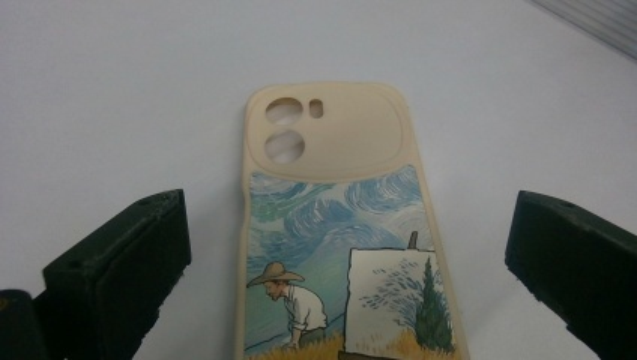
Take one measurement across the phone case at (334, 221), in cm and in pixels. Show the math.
Physical size ≈ 7.9 cm
Edges: (244, 221), (434, 221)
Apparent size = 434 - 244 = 190 px
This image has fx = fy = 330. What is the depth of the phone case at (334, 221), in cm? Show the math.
Depth = focal length · physical size / apparent size = 330 · 7.9 / 190 = 13.7 cm
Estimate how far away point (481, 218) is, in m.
0.15
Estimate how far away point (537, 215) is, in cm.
7.0
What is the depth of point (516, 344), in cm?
12.5
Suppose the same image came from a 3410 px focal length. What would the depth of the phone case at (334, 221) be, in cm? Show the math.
Depth = focal length · physical size / apparent size = 3410 · 7.9 / 190 = 141.8 cm
